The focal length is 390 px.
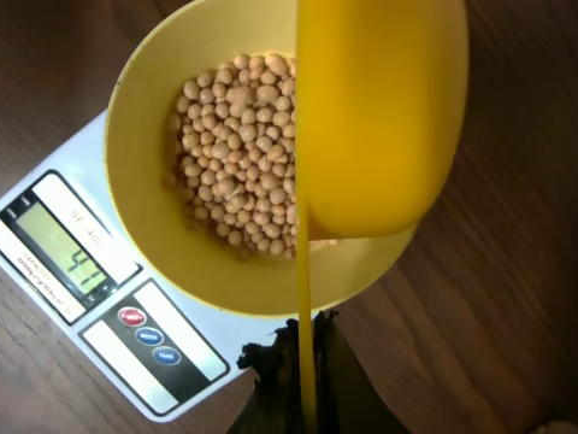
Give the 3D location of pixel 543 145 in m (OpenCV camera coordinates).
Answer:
(0.154, -0.043, 0.230)

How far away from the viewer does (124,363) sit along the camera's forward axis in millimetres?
219

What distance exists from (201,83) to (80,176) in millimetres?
83

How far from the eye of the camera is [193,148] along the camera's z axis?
0.558 feet

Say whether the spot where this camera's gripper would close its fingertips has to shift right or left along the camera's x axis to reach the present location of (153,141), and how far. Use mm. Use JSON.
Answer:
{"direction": "left", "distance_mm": 56}

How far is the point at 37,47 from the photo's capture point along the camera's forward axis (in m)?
0.20

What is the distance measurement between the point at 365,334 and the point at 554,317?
0.413 ft

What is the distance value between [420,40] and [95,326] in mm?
211

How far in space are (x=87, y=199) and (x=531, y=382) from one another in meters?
0.29

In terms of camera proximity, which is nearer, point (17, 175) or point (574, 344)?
point (17, 175)

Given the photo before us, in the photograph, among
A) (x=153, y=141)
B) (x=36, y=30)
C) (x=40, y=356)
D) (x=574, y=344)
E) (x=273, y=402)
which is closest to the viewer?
(x=273, y=402)

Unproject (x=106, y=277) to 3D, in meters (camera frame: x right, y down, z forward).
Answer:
(-0.096, 0.032, 0.208)

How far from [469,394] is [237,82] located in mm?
240

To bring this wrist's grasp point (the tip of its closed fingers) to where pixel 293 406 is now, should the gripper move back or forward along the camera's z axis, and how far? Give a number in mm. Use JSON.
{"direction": "back", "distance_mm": 32}

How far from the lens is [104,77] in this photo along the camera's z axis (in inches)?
8.25

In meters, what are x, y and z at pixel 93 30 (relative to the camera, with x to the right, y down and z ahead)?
(-0.103, -0.098, 0.206)

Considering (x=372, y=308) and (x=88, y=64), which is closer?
(x=88, y=64)

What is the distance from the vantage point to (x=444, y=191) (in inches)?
9.07

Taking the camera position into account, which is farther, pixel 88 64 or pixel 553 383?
pixel 553 383

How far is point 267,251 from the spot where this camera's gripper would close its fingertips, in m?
0.09

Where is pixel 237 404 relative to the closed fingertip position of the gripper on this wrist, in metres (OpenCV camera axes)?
(-0.034, 0.082, 0.149)

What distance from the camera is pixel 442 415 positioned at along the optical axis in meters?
0.25

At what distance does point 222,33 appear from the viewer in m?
0.15

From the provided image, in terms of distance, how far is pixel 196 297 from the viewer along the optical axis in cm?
14.5

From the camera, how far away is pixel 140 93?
0.470ft

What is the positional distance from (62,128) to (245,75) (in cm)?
11.4

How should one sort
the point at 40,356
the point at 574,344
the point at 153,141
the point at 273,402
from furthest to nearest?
the point at 574,344, the point at 40,356, the point at 153,141, the point at 273,402
